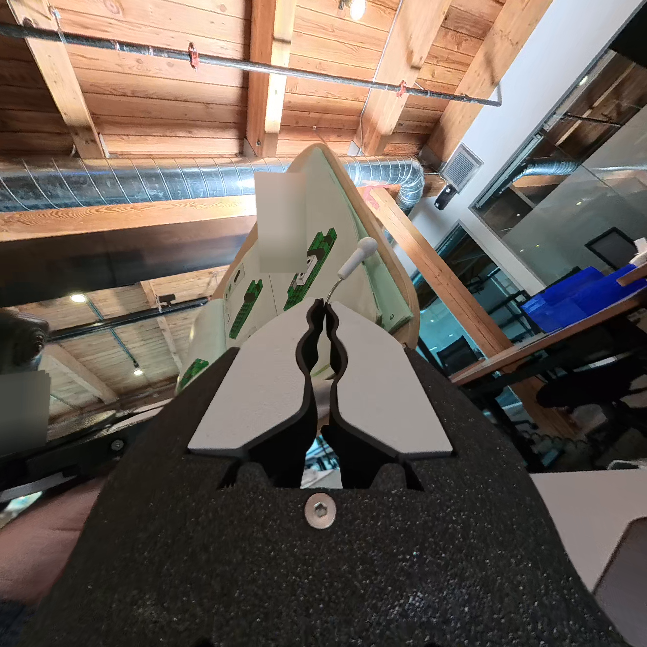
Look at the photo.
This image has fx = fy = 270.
Q1. For this image, determine the depth of the white table located at (595, 507).
(A) 0.13 m
(B) 0.09 m
(C) 0.21 m
A1. C

Q2. Looking at this photo, would you say the point at (240, 189) is nearer to the camera than the wooden stand located at (395, 266)?
(A) Yes
(B) No
A2. B

Q3. So how far away from us is the point at (574, 51) in this picture?
(A) 4.78 m
(B) 9.67 m
(C) 2.36 m
(D) 1.17 m
A3. C

Q4. What is the distance between the camera and the point at (439, 133)?
(A) 3.44 m
(B) 2.23 m
(C) 5.29 m
A4. A

